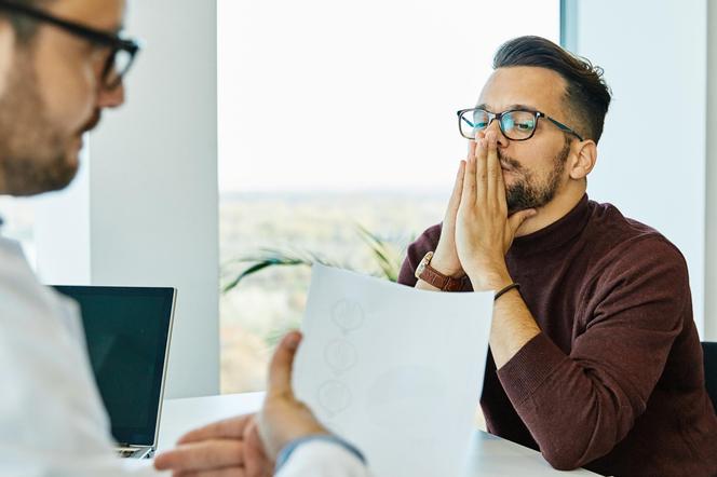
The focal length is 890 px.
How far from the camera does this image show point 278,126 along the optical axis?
269 cm

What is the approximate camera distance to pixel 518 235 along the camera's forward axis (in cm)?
171

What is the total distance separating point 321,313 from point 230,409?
1.83ft

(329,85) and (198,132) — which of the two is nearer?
(198,132)

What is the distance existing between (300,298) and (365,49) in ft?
2.63

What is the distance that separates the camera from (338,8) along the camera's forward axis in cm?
273

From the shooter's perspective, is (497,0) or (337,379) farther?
(497,0)

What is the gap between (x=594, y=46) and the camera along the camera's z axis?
3014 mm

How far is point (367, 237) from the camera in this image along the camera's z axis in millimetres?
2762

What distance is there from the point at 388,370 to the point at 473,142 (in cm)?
69

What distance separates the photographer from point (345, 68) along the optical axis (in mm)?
2738

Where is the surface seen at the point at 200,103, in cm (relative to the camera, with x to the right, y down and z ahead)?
(-37, -32, 209)

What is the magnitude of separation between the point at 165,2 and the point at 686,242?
71.6 inches

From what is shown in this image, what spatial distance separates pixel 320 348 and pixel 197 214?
996 mm

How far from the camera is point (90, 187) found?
6.47ft

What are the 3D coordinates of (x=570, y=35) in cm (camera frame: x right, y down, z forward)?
(74, -71, 310)

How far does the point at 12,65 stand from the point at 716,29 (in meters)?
2.71

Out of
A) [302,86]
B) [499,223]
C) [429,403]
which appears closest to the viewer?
[429,403]

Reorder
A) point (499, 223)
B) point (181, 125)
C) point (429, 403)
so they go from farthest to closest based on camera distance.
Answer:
point (181, 125) > point (499, 223) > point (429, 403)

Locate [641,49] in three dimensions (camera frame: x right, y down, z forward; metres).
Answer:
(0.93, -0.62, 2.91)

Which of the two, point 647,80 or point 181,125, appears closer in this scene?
point 181,125

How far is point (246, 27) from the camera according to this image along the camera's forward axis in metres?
2.63

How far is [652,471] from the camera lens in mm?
1516
